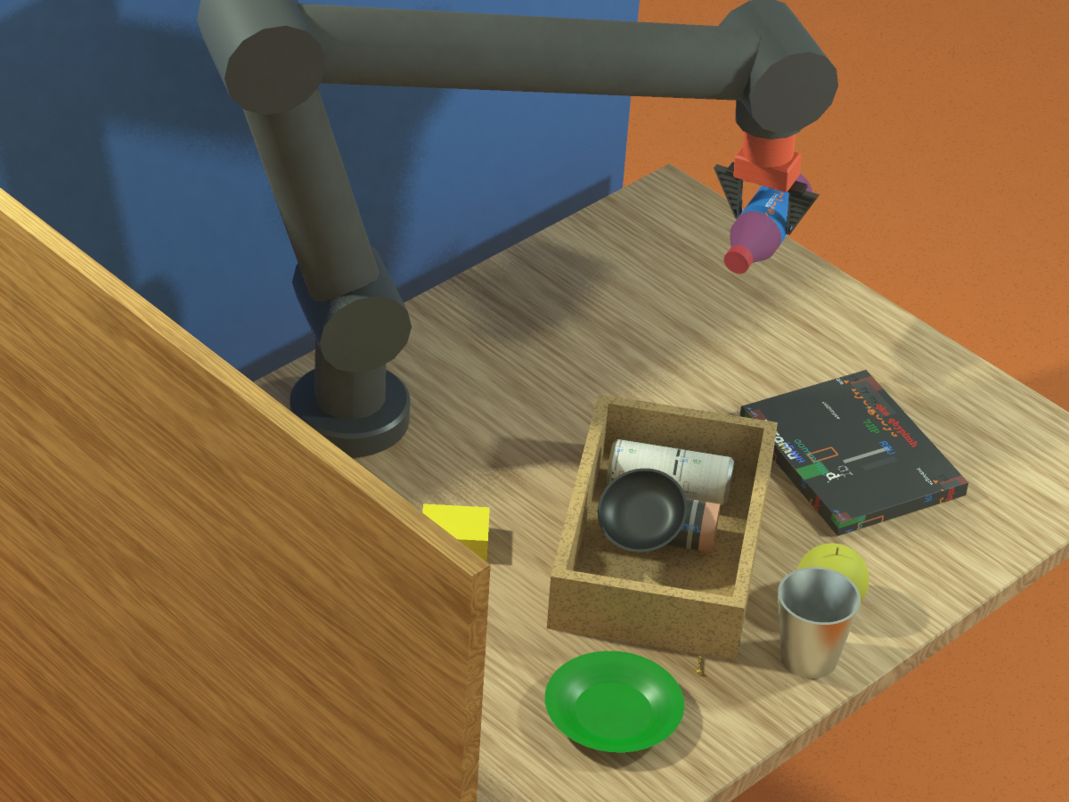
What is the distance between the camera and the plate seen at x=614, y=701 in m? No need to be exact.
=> 2.8
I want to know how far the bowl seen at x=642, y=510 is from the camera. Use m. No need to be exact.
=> 3.0
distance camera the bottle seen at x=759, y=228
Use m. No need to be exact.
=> 3.1
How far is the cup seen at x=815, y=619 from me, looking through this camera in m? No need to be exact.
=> 2.9
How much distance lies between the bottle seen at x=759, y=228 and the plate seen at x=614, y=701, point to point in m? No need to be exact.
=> 0.6
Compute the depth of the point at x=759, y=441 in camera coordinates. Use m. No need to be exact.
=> 3.1
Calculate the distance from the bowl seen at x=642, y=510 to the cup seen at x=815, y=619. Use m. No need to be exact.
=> 0.2
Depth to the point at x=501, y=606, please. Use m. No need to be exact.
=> 2.9
